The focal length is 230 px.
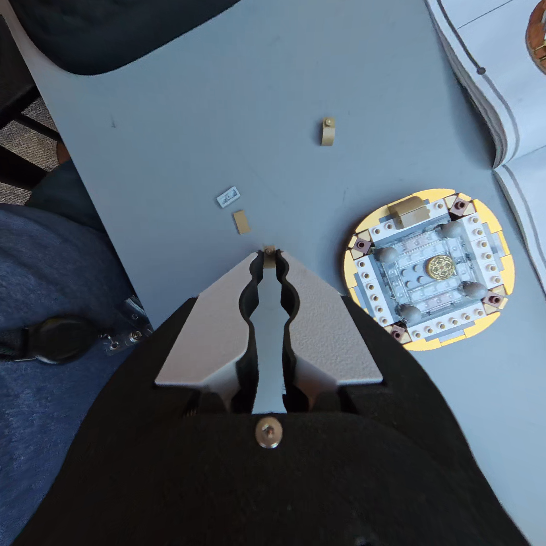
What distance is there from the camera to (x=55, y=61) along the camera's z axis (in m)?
0.165

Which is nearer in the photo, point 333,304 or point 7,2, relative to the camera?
point 333,304

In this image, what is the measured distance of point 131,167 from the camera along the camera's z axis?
6.83 inches

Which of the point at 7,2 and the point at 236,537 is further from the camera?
the point at 7,2

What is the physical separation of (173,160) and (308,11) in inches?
5.38

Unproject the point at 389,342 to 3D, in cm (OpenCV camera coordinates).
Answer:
(3.8, 2.3, 7.6)

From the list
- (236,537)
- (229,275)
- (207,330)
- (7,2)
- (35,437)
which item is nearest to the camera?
(236,537)

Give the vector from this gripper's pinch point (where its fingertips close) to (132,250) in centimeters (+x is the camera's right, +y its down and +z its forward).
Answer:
(-10.8, -0.4, 2.6)

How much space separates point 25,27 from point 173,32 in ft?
0.326

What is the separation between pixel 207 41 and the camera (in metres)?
0.162

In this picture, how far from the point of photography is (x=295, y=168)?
165mm

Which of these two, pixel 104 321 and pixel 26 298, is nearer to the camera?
pixel 26 298

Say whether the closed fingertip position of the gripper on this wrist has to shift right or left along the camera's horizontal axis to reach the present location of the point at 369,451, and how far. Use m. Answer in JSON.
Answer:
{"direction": "right", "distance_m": 0.022}

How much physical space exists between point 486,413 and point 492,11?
0.271 metres

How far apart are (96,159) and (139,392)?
191 mm

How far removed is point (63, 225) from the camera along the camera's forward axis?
0.207m

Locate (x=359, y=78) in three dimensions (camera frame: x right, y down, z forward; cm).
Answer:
(6.0, -13.3, 15.7)

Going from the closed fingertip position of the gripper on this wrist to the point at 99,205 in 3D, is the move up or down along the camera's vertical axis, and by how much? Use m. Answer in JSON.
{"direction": "up", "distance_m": 0.039}

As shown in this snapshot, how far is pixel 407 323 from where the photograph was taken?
0.151 m

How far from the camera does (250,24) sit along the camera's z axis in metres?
0.159

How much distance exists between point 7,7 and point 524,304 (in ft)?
1.412

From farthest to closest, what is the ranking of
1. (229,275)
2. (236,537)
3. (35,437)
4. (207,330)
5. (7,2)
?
(7,2), (35,437), (229,275), (207,330), (236,537)

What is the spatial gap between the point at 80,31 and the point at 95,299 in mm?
183

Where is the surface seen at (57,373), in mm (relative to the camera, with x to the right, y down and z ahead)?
(-143, 66, 152)

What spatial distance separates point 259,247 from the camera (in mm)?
172

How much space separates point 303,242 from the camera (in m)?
0.169

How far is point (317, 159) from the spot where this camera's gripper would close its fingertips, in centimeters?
7.6
